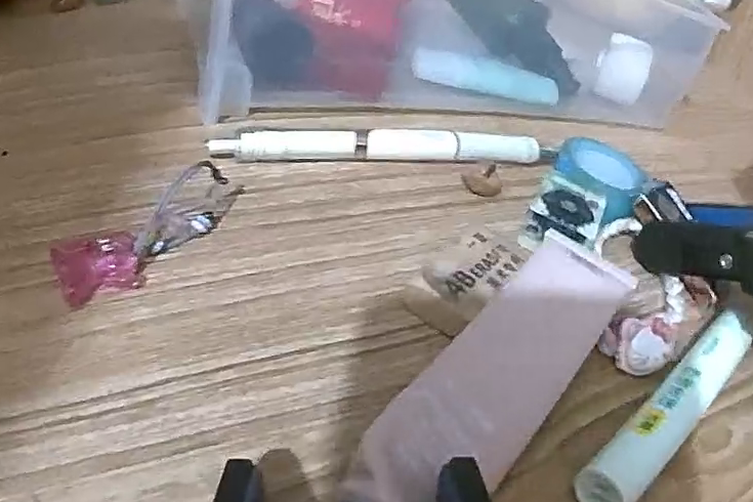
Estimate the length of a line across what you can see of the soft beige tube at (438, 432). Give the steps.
Actual size ≈ 2.8 cm
Edge pixels: (398, 395), (495, 485)
Size in the image = √((495 − 398)² + (485 − 395)²) = 132 px
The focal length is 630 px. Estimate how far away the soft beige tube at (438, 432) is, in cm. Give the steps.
Depth = focal length × actual size ÷ size in the image = 630 × 2.8 ÷ 132 = 13.4 cm
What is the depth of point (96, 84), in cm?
23.5
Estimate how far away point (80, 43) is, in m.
0.26
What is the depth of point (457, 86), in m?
0.25
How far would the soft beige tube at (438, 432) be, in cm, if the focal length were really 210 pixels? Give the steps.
Depth = focal length × actual size ÷ size in the image = 210 × 2.8 ÷ 132 = 4.5 cm
